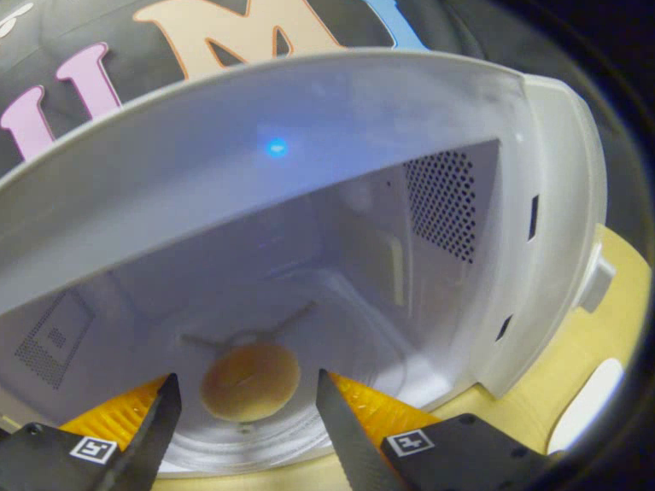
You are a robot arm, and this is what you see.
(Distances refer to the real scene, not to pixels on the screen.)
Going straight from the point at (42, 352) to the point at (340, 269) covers 0.299 m.
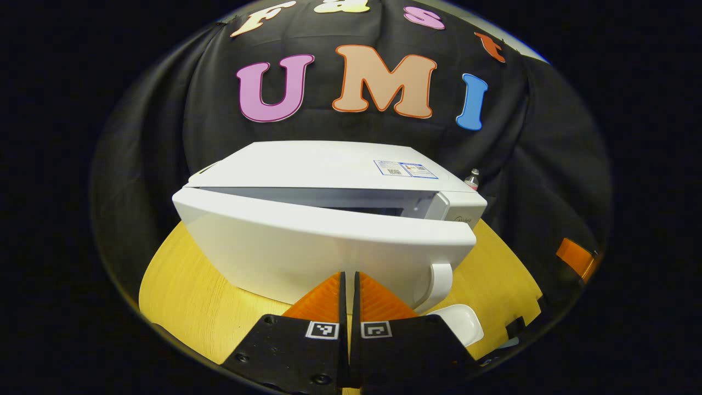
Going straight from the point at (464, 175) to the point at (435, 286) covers 0.661 m.
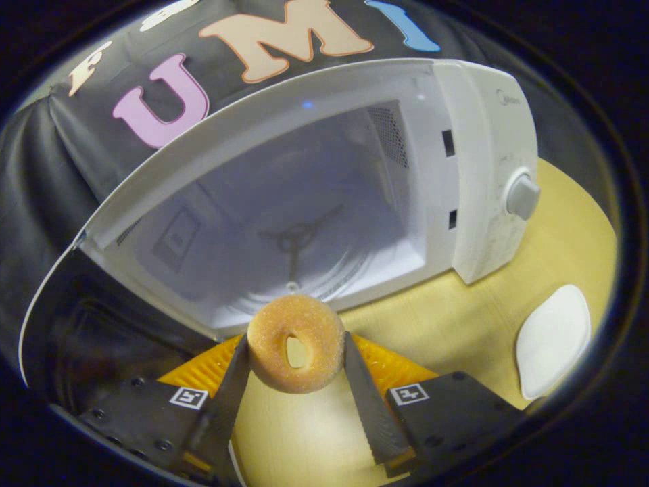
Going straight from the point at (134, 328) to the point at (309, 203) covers 0.317 m.
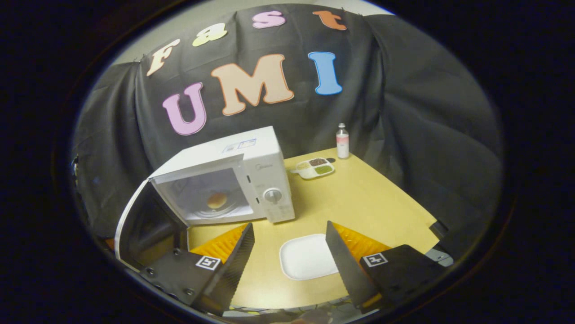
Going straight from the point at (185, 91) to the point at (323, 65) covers 0.756 m.
